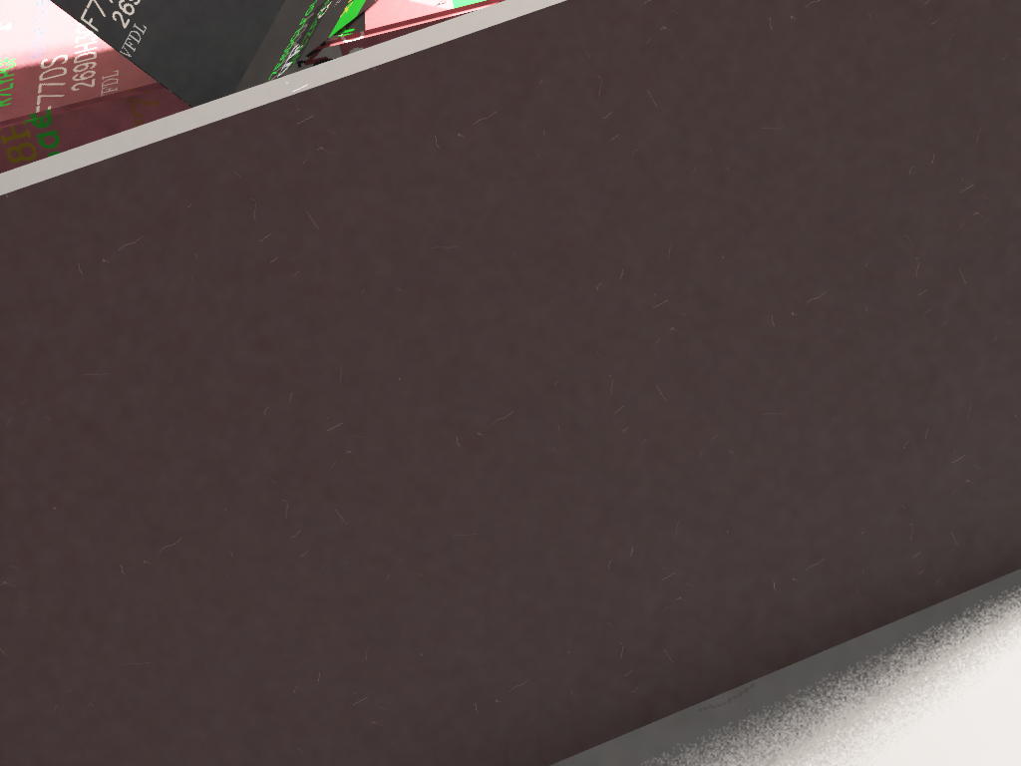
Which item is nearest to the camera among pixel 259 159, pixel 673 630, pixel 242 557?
pixel 259 159

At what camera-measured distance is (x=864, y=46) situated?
0.71 metres

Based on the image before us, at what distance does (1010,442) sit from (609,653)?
3.55 inches

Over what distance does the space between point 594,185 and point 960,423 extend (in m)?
0.12

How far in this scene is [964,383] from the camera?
30.55 inches

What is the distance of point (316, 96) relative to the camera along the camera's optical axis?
2.165ft

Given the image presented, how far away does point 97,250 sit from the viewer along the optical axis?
2.150 feet

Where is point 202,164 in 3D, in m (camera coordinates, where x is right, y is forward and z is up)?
(-0.049, 0.656, 0.035)

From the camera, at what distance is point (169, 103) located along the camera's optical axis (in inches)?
30.86

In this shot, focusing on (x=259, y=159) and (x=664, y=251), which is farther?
(x=664, y=251)

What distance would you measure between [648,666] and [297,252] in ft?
0.46

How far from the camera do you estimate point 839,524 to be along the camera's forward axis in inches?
30.73

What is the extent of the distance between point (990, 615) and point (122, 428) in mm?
206

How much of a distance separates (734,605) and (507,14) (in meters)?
0.15

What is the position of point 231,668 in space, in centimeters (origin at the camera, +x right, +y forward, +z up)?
(-4.9, 72.2, -5.0)

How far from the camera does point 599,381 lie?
0.73m

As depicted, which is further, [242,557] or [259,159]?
[242,557]

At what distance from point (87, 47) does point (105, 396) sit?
0.15 metres

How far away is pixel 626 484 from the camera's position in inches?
29.35

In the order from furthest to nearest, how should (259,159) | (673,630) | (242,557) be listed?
(673,630), (242,557), (259,159)

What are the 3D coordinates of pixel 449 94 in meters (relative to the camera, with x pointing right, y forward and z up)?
(-0.010, 0.673, 0.047)

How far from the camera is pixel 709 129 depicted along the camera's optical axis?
0.71 metres

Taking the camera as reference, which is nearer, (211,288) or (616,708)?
(211,288)
